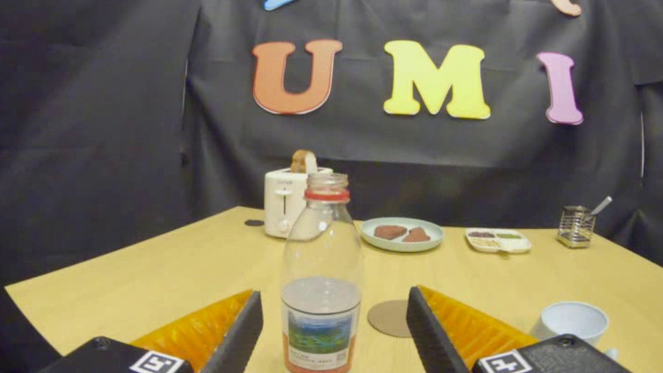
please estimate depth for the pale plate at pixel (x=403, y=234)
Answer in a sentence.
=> That's 64.9 centimetres.
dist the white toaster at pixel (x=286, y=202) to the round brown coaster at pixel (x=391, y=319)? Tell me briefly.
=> Looks like 35.2 centimetres.
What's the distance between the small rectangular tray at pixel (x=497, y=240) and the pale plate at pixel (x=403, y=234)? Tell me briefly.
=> Roughly 21.9 centimetres.
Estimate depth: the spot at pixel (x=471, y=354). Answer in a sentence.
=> It's about 8.2 centimetres away.
